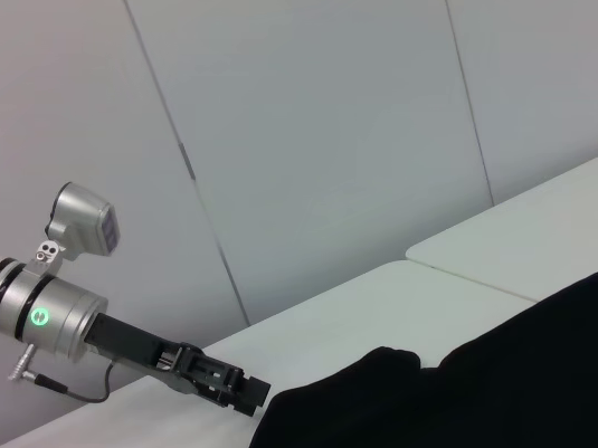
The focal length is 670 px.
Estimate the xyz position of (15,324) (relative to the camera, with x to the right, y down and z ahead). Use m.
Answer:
(-0.206, 0.073, 0.505)

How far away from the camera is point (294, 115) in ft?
2.705

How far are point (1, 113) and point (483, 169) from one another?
1.974 ft

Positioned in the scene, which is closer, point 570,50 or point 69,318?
point 69,318

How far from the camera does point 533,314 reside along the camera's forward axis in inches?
23.36

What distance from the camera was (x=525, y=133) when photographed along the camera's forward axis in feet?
3.092

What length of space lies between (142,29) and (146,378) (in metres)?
0.376

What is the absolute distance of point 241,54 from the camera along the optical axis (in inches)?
31.01

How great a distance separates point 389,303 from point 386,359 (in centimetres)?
13.5

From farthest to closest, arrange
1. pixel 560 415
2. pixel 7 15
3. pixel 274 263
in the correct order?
pixel 274 263, pixel 7 15, pixel 560 415

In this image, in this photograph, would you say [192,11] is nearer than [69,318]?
No

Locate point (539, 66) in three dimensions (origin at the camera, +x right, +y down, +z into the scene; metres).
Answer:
(0.330, -0.217, 0.926)

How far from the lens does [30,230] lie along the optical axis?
0.755 metres

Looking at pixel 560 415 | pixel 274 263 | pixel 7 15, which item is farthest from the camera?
pixel 274 263

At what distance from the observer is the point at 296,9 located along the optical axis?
798mm

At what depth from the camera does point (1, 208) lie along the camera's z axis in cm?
74.2

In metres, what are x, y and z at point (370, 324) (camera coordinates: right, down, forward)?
(0.073, 0.103, 0.689)

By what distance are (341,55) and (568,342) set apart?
45.1 centimetres

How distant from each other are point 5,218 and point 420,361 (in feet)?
1.530

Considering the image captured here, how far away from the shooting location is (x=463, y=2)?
867 mm

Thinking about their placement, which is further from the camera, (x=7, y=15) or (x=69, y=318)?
(x=7, y=15)

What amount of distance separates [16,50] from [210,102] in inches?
8.05

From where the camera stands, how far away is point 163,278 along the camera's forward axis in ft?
2.665
